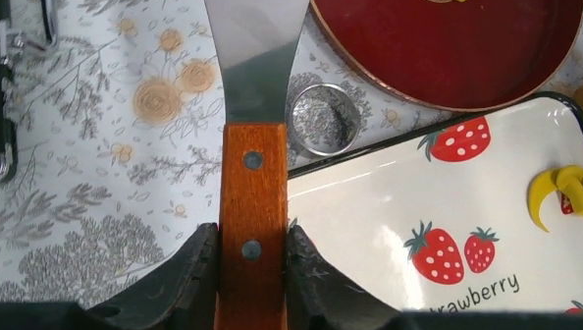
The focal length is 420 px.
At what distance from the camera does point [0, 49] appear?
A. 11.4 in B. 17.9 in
A
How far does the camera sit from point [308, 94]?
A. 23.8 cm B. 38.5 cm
B
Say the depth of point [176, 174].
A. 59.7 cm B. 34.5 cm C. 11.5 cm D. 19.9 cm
B
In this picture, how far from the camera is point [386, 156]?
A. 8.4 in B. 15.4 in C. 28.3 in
B
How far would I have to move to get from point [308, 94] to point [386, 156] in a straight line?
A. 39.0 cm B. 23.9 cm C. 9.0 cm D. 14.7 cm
C
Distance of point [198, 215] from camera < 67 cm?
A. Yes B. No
A
